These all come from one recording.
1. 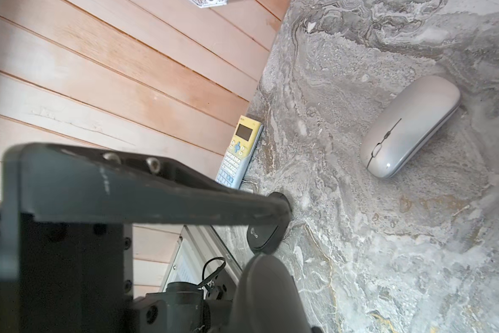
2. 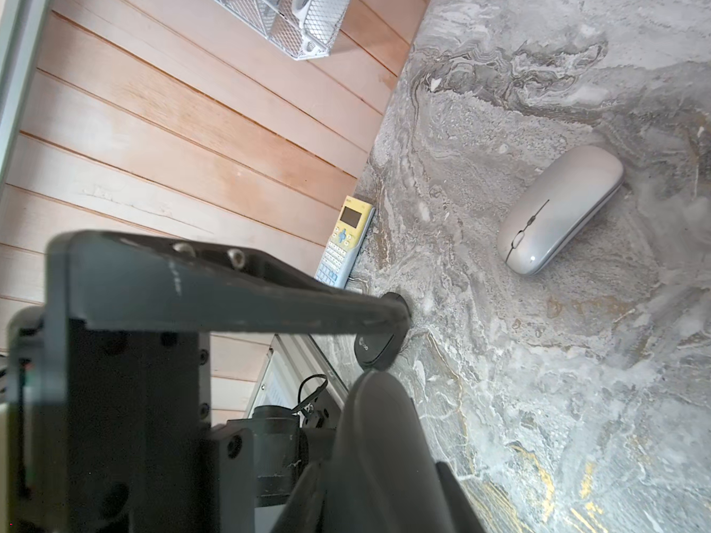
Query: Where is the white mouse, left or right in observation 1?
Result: right
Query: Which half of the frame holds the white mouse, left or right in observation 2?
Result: right
